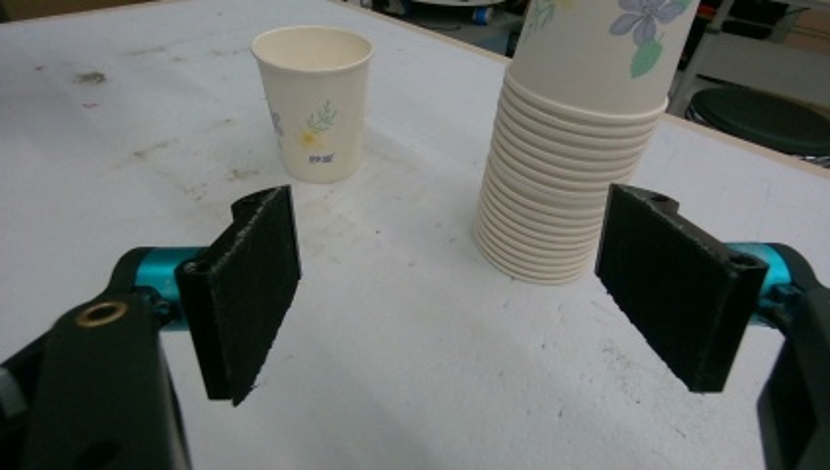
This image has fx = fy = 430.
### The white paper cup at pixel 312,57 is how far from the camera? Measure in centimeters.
Approximately 27.9 cm.

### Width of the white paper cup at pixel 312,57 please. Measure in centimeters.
About 5.7 cm across.

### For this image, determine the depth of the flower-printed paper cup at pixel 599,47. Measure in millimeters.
Somewhere near 155 mm.

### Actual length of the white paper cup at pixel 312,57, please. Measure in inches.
My estimate is 3.9 in.

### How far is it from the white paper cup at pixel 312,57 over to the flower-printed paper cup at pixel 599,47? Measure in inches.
Straight line: 7.4 in.

